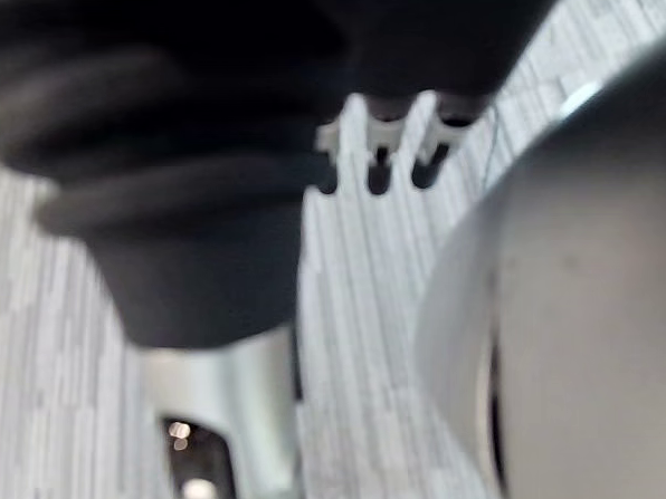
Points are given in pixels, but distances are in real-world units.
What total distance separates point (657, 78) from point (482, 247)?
75 millimetres

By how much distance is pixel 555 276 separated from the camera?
0.113 m

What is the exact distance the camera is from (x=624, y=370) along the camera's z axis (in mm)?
92

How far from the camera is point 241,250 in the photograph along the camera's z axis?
0.211 feet

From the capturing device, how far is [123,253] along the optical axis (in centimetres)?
6.1

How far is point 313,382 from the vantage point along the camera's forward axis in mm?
631

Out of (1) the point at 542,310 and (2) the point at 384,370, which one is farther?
(2) the point at 384,370

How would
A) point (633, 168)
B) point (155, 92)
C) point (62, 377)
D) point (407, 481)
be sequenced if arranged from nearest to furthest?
point (155, 92), point (633, 168), point (407, 481), point (62, 377)

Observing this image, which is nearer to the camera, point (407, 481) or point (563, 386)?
point (563, 386)

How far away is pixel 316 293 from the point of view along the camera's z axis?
68.1 centimetres

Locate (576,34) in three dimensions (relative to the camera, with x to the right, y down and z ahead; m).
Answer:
(0.455, -0.403, 0.653)

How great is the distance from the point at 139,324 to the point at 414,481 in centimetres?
58.4

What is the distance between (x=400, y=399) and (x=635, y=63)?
1.787 ft

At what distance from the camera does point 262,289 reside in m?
0.072

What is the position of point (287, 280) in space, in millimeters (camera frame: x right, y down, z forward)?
(-10, 7, 70)

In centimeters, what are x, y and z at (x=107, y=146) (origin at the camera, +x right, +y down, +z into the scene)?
(-3.3, -1.5, 4.9)

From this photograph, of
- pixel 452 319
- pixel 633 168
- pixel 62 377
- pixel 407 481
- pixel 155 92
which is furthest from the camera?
pixel 62 377

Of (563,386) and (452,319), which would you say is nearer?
(563,386)

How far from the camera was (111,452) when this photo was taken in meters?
0.835

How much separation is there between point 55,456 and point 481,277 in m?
1.314

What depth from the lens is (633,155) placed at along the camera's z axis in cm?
9.7

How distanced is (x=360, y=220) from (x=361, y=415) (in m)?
0.367
